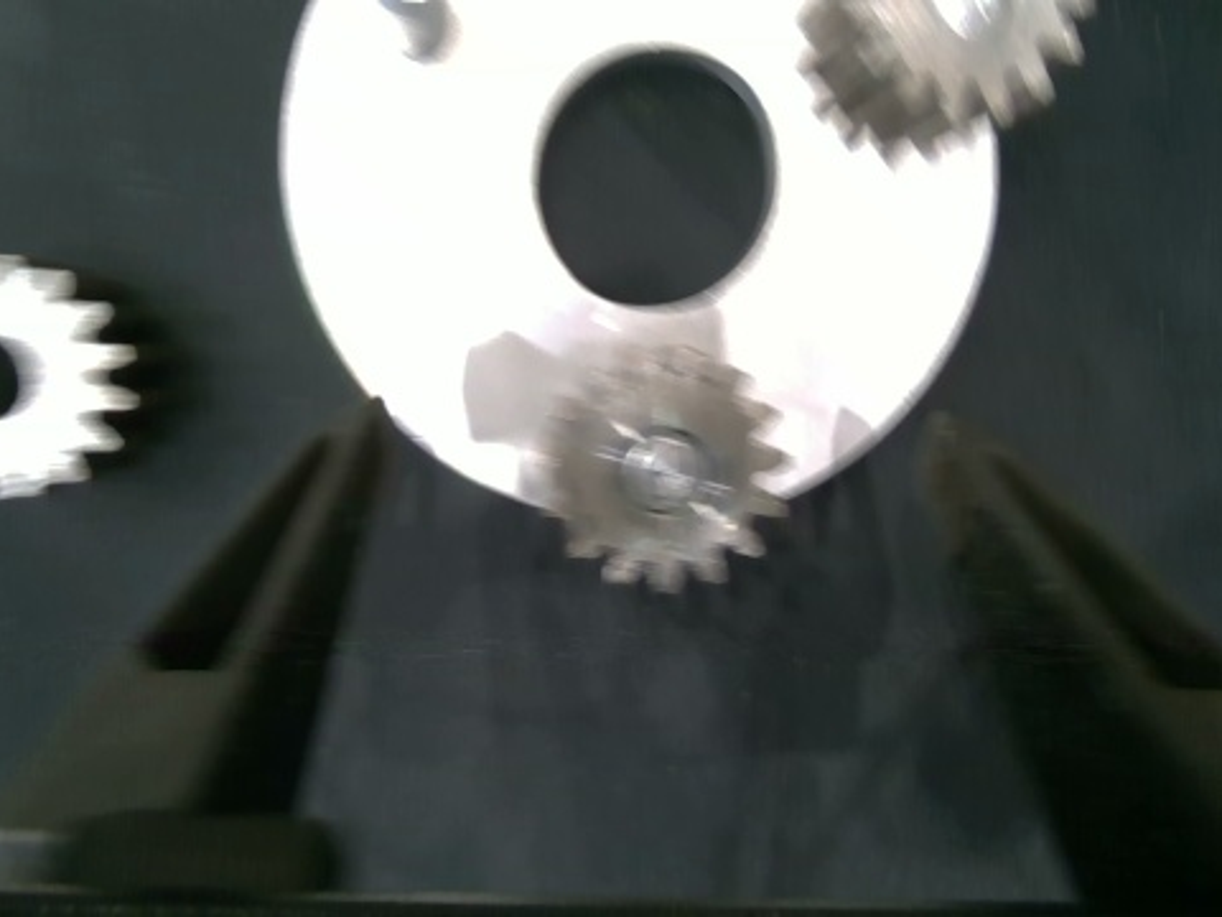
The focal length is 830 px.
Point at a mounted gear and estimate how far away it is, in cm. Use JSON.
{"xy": [655, 454], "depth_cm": 13.2}
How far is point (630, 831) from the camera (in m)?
0.187
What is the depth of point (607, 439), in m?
0.132
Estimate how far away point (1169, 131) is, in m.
0.176
